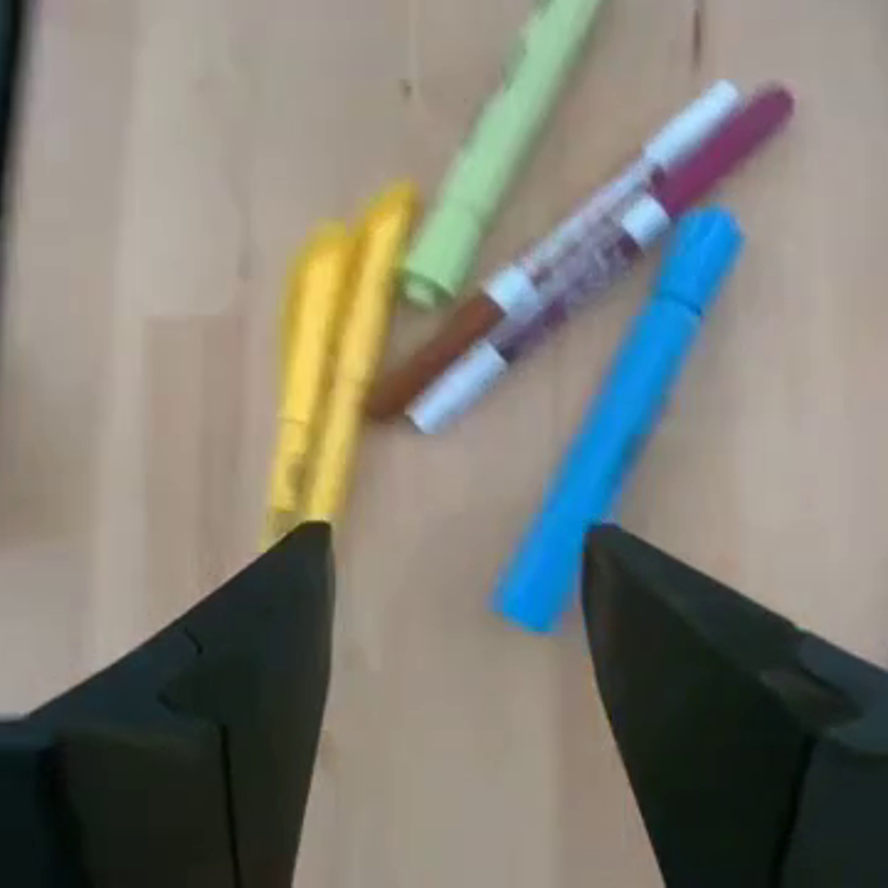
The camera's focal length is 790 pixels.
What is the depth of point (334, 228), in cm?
24.0
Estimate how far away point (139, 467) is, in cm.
25.0
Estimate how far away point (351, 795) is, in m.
0.22
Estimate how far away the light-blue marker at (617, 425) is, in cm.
20.9
